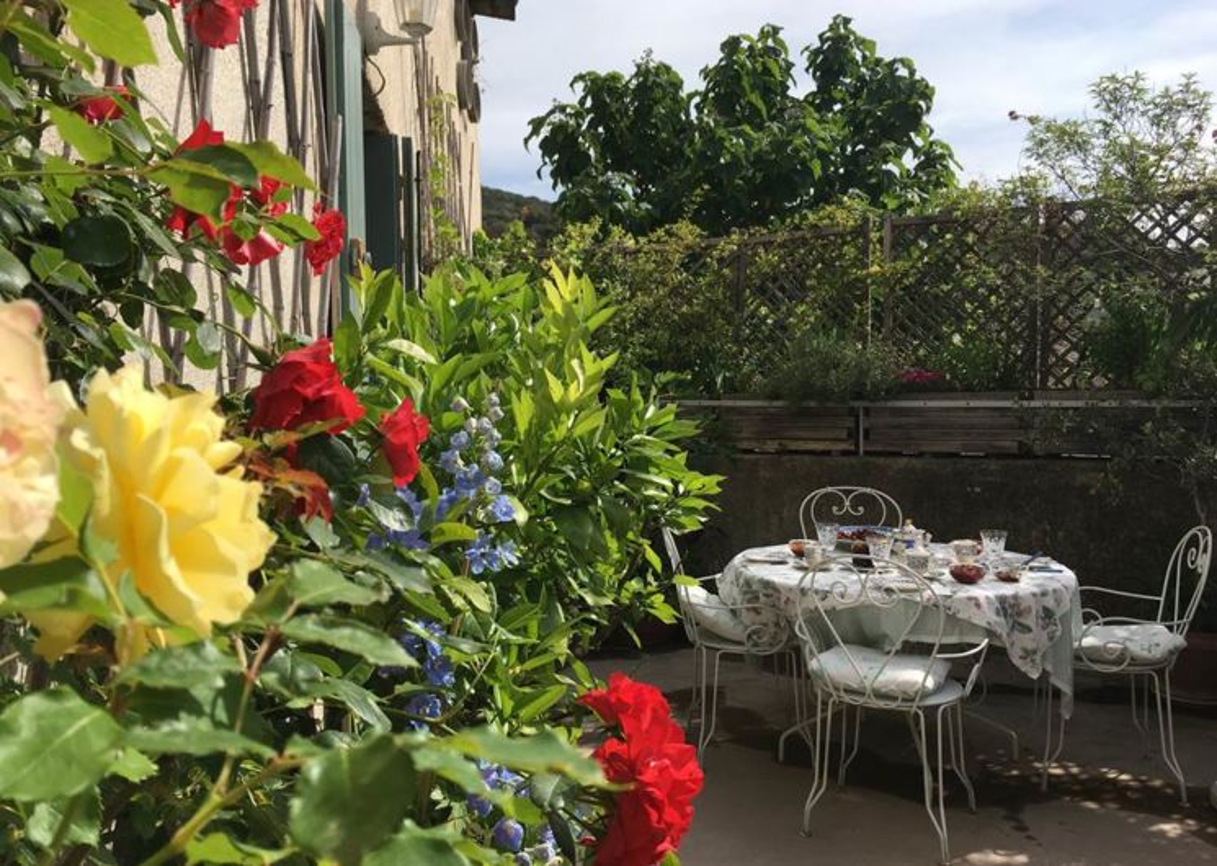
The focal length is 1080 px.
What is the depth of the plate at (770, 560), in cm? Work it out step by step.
Opposite edges: (744, 559), (790, 559)
Real size ≈ 18.2 cm
Apparent size = 790 - 744 = 46 px
Distance from the camera = focal length × real size / apparent size = 1080 × 18.2 / 46 = 427.3 cm
